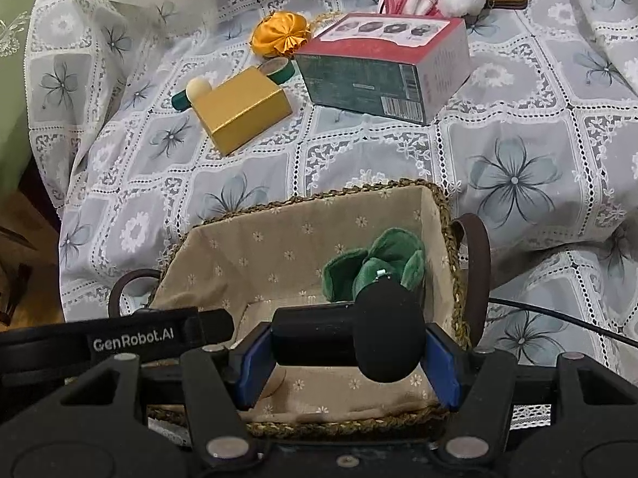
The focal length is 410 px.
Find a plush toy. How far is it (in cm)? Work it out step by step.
Pixel: (395, 255)
Edges: (322, 272), (424, 255)
Size in pixels = √((424 − 322)² + (272 − 255)²) = 103 px
True size ≈ 7.3 cm
Distance from the camera = focal length × true size / size in pixels = 410 × 7.3 / 103 = 29.1 cm
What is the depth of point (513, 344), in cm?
28.4
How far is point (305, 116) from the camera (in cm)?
40.5
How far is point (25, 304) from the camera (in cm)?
127.7
